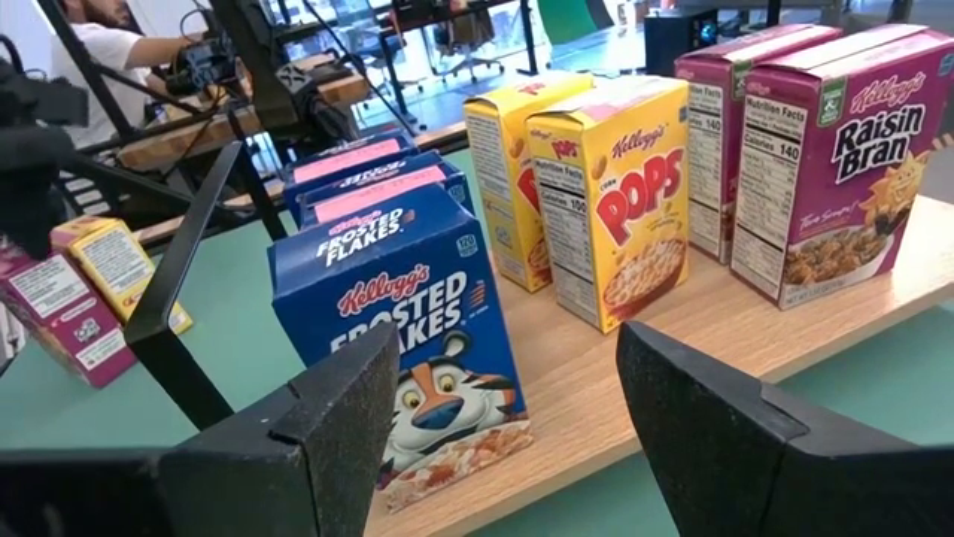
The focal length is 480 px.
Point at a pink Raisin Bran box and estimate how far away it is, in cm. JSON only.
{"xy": [845, 99], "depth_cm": 19.9}
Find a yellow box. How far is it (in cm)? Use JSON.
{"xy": [611, 134], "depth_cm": 21.3}
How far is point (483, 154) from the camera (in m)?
0.280
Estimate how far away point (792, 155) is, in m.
0.217
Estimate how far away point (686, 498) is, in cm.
7.9
